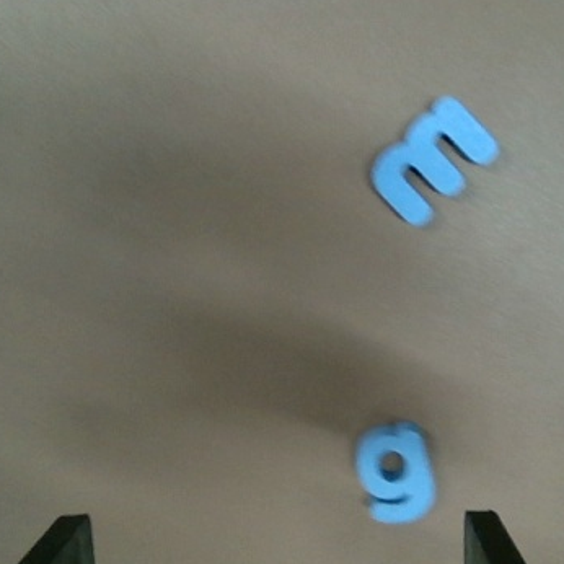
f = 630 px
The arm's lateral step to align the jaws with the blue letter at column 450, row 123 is 0.051 m to the right.
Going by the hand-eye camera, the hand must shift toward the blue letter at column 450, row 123 up.
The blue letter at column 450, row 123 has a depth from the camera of 0.194 m.
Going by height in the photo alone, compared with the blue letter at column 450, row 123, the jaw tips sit lower.
